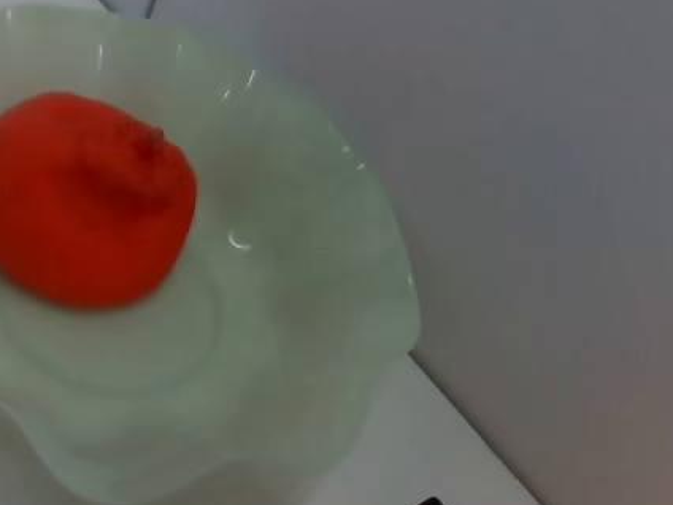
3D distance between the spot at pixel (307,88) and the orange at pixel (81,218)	13.2 cm
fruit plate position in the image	(294,316)
